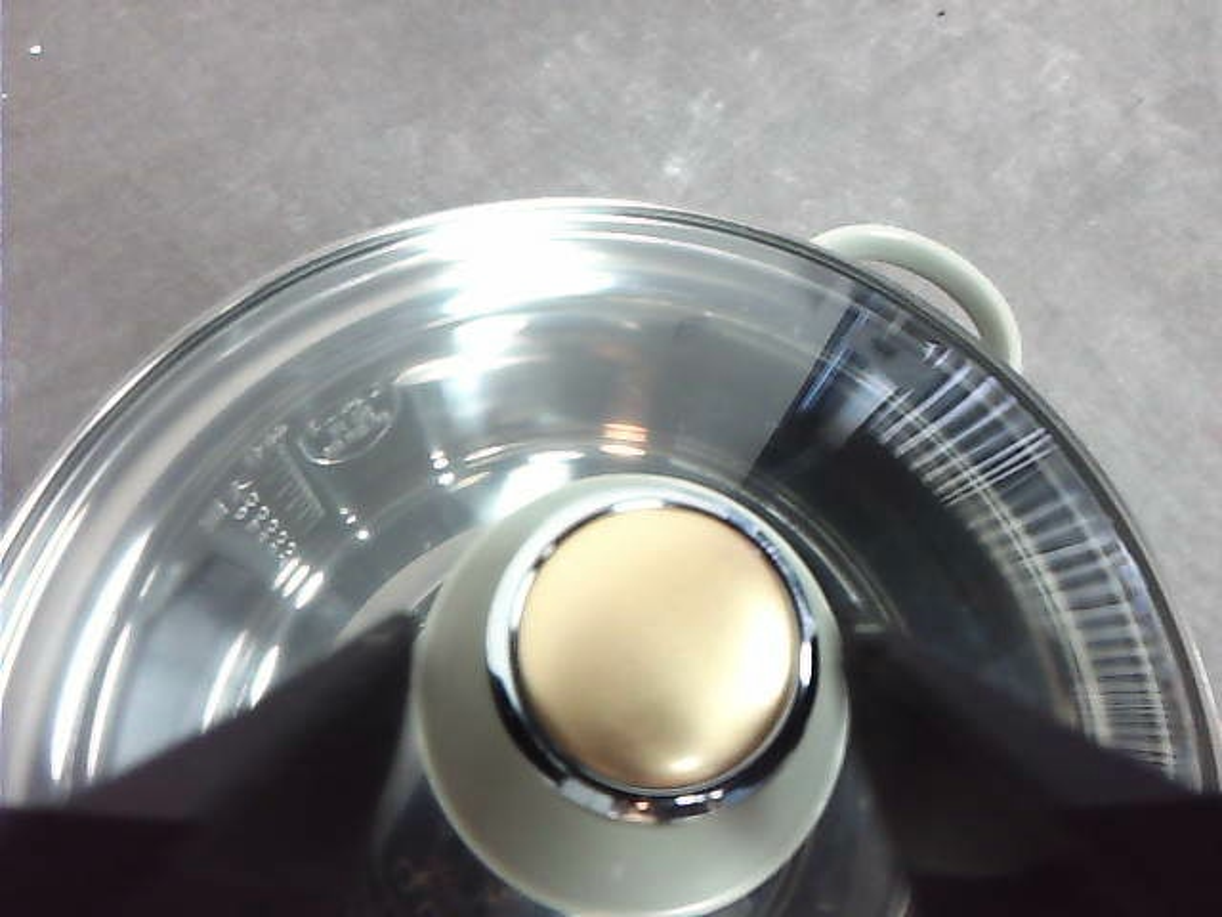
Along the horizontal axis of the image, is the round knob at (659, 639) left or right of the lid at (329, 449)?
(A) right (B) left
(A)
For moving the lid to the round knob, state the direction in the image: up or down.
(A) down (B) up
(A)
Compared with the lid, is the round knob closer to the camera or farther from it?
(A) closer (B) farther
(A)
